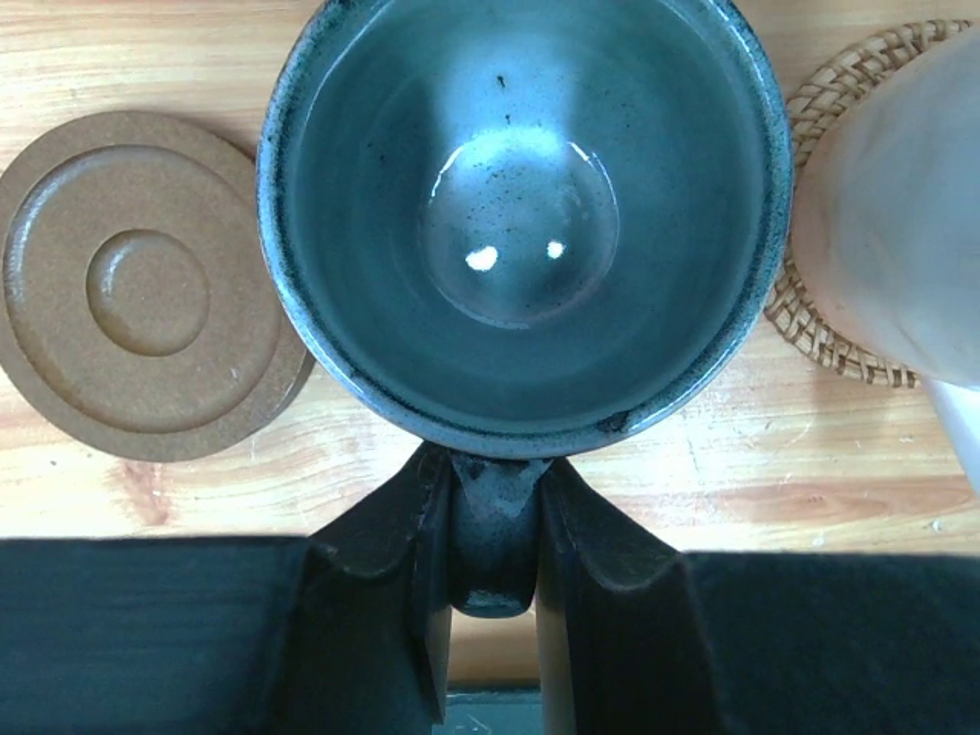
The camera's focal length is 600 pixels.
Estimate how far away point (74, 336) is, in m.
0.192
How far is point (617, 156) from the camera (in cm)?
11.5
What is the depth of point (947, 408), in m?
0.163
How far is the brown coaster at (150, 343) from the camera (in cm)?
18.4
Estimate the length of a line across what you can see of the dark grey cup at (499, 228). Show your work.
Real size ≈ 8.2 cm
Edge pixels: (261, 228), (786, 228)
Size in the image = 786 − 261 = 525 px
